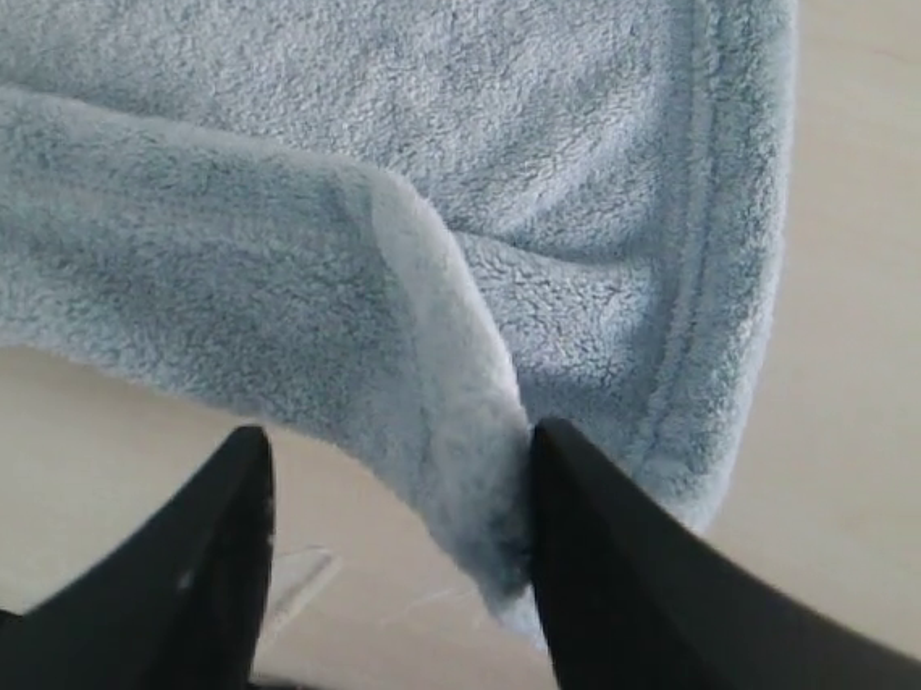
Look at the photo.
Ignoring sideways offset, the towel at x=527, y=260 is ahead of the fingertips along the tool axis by 3.8in.
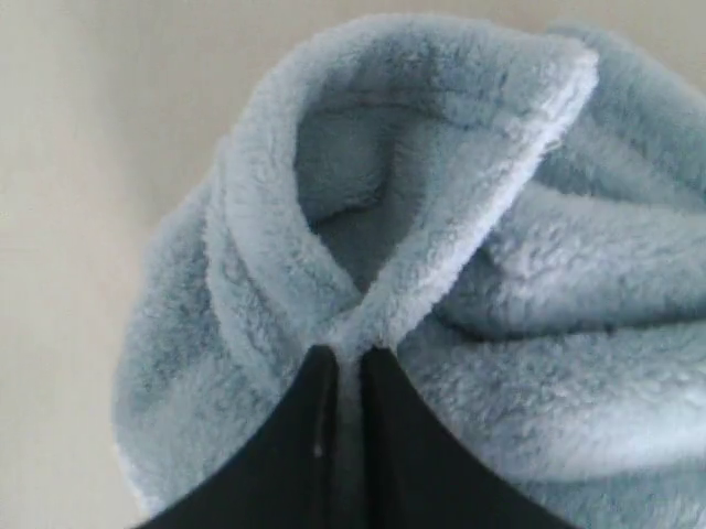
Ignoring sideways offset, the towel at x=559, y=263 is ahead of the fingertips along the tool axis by 0.6in.
